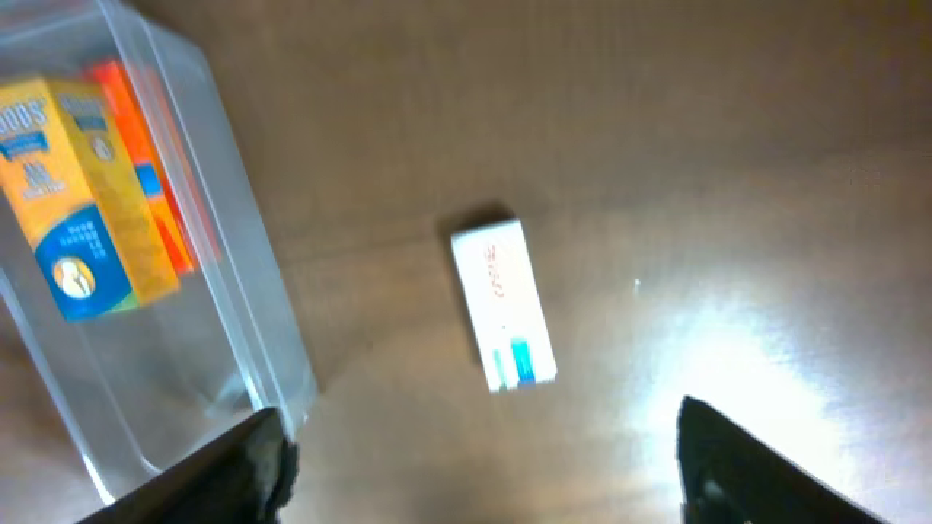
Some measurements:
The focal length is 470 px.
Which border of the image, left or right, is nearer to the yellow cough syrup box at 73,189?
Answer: Left
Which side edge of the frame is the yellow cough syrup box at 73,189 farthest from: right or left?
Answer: Right
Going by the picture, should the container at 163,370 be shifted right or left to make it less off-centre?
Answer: Right
